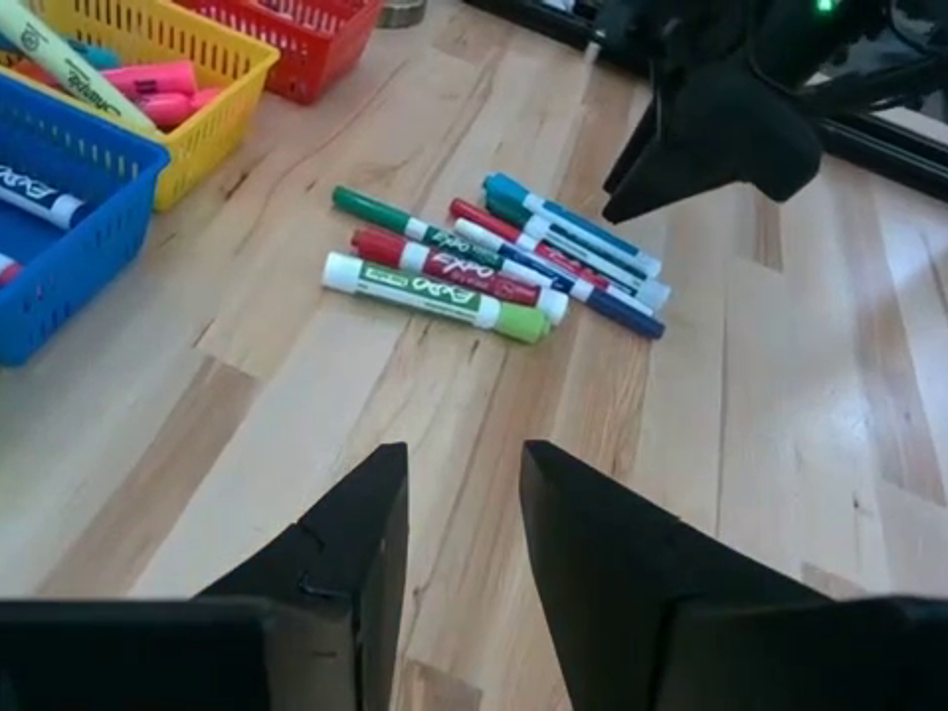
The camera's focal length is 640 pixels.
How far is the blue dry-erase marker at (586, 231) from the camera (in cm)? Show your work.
Actual size ≈ 12.0 cm
Edge pixels: (485, 180), (660, 268)
Apparent size = √((660 - 485)² + (268 - 180)²) = 196 px
Distance = focal length · actual size / apparent size = 640 · 12.0 / 196 = 39.2 cm
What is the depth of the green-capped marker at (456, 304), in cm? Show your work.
Actual size ≈ 12.2 cm
Edge pixels: (324, 267), (549, 330)
Apparent size = √((549 - 324)² + (330 - 267)²) = 234 px
Distance = focal length · actual size / apparent size = 640 · 12.2 / 234 = 33.4 cm
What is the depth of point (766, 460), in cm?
33.5
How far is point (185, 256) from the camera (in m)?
0.327
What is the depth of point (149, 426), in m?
0.266
